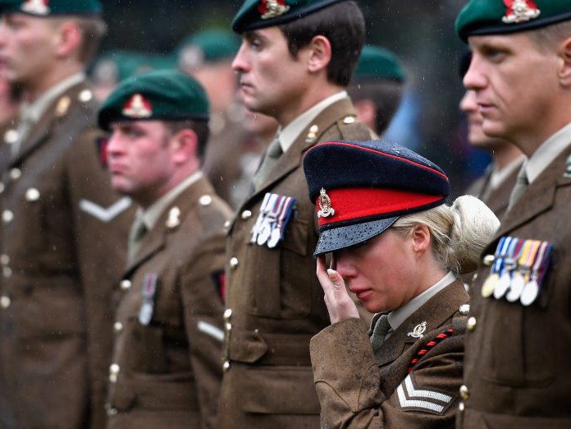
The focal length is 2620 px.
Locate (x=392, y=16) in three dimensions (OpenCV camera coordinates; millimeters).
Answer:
(1038, -1920, 25416)

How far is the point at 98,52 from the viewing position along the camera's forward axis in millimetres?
33116

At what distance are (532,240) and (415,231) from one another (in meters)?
1.23

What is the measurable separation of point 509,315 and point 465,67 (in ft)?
20.6

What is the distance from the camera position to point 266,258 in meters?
9.41

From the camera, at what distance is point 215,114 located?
2380cm

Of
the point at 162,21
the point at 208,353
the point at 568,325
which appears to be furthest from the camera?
the point at 162,21

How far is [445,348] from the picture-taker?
721 centimetres

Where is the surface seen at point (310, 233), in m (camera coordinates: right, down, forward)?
(0.09, 0.07, 9.33)

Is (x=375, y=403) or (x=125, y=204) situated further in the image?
(x=125, y=204)

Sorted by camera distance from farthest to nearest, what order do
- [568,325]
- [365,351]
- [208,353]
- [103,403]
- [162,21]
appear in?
[162,21] > [103,403] > [208,353] > [365,351] > [568,325]

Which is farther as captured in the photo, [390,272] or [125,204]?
[125,204]

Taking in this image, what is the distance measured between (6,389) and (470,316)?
778 centimetres

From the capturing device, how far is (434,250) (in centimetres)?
762

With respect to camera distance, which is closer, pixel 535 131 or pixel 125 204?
pixel 535 131

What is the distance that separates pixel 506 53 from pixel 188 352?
16.1 feet

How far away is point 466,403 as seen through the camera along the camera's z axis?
654 cm

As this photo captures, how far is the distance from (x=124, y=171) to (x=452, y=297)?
4.70 m

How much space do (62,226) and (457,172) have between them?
9.50m

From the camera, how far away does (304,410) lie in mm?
9491

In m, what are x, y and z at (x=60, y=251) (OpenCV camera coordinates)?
(-1.18, 0.20, 13.74)

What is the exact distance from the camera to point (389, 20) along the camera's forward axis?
2568cm

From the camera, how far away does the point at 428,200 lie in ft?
24.8
